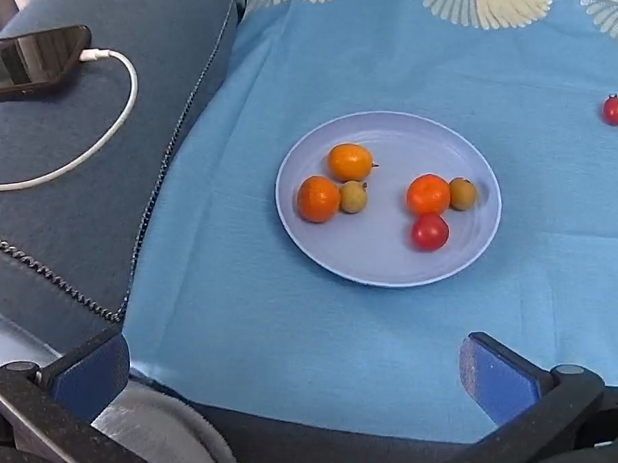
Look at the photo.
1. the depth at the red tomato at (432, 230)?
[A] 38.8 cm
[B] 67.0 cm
A
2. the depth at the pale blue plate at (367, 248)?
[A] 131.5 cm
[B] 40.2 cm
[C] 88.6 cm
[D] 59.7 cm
B
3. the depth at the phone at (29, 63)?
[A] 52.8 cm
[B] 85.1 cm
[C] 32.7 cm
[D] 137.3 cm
C
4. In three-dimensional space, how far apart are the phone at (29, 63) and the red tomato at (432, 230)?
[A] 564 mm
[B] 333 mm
B
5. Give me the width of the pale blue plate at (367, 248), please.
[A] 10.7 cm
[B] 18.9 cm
B
